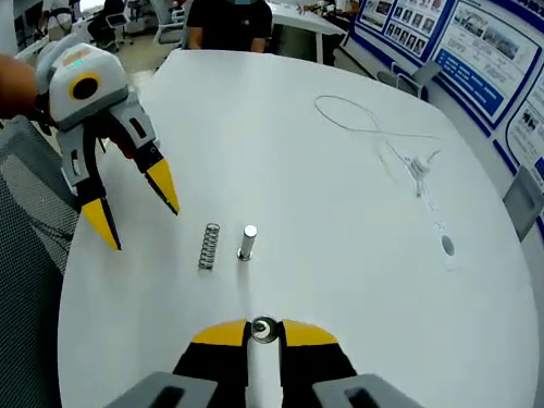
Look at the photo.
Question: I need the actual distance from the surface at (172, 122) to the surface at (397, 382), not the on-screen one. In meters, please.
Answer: They're about 0.523 meters apart.

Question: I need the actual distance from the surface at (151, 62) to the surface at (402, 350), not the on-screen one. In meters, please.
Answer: They're about 3.152 meters apart.

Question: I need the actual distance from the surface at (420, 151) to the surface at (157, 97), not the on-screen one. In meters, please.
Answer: They're about 0.635 meters apart.

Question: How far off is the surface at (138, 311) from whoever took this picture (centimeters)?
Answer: 18.9 centimeters or so.

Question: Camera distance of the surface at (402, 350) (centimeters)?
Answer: 21.3 centimeters from the camera.

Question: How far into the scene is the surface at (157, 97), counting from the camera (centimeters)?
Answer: Approximately 40.3 centimeters.

